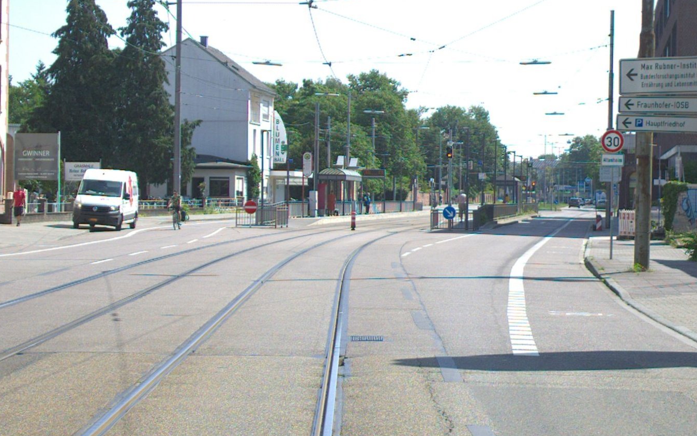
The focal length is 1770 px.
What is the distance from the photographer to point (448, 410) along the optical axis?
12.4m

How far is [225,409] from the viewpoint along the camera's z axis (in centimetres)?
1232

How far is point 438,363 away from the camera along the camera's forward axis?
15.9 metres

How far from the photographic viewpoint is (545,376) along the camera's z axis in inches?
584

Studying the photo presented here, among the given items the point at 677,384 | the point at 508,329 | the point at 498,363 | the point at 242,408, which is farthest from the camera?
the point at 508,329

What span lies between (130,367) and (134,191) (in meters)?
60.1

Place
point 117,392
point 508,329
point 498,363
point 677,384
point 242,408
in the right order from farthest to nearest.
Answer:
point 508,329
point 498,363
point 677,384
point 117,392
point 242,408

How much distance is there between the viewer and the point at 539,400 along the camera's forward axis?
1317cm

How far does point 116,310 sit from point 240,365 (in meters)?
7.43

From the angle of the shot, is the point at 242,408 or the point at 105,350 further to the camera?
the point at 105,350

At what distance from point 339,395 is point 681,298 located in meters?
15.0

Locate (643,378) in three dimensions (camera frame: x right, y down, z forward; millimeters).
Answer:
(2508, 1353, 14992)

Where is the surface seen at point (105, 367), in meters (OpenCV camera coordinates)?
(-2.04, 1.25, 14.95)

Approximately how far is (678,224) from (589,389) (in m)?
53.8

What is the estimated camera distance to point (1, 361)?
15.8m

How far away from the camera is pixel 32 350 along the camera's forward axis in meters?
16.9

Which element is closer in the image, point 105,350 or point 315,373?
point 315,373

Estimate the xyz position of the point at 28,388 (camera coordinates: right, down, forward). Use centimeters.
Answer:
(-241, 127, 1344)

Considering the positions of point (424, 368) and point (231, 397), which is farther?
point (424, 368)

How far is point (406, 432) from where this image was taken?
36.8 feet

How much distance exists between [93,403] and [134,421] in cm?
101

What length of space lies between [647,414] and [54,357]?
5.88 meters

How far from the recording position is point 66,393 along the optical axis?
516 inches
